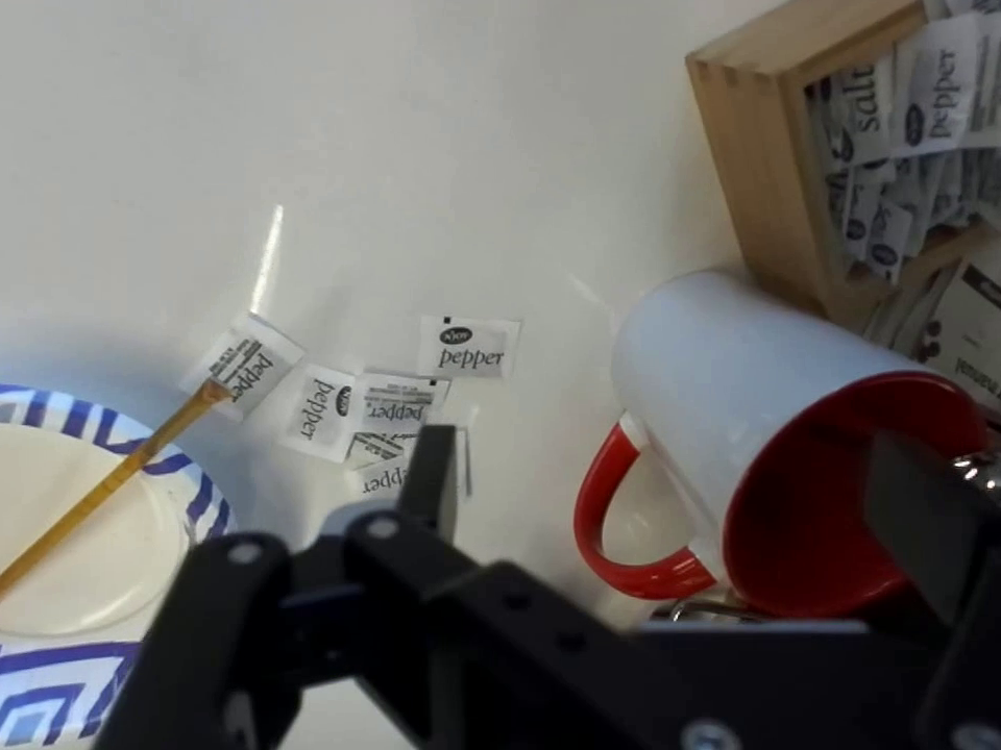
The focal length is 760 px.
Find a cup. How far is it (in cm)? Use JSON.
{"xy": [758, 392], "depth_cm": 22.6}
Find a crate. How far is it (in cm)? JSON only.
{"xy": [814, 38], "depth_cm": 22.9}
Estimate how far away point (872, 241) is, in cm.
25.7
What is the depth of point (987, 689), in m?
0.07
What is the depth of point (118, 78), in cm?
22.8
